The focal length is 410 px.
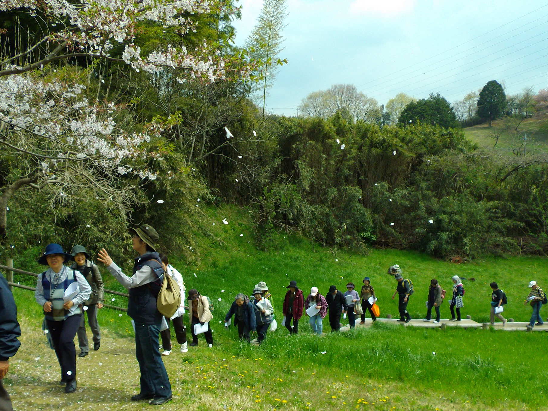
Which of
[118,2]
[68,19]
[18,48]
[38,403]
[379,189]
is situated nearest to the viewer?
[38,403]

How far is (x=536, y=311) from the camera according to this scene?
11.3 metres

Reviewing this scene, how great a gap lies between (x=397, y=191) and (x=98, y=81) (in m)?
15.5

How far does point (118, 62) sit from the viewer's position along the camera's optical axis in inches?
636

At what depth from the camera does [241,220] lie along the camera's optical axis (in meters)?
20.6

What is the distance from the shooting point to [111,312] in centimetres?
878

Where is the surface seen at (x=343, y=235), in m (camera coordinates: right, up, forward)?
(3.57, -1.52, 20.69)

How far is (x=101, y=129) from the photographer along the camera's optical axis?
7885mm

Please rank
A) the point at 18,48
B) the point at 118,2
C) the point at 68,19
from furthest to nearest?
the point at 18,48 > the point at 68,19 > the point at 118,2

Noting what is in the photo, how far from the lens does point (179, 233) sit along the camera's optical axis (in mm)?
14876

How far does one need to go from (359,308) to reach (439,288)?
2.97 metres

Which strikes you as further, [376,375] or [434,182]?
[434,182]

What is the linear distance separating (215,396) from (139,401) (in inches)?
31.3

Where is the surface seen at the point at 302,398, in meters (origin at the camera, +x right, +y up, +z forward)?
(0.34, -2.24, 4.72)

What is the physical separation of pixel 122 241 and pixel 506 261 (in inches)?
713

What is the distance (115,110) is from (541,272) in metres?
19.2

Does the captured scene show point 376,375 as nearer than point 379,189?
Yes

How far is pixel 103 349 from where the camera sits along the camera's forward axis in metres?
6.40

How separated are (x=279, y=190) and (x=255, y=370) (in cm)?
1548

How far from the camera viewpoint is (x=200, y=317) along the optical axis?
7.18 metres

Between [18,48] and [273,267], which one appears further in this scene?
[273,267]

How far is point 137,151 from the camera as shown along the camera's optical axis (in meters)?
8.91

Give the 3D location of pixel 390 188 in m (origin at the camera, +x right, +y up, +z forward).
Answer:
(6.82, 1.02, 23.65)
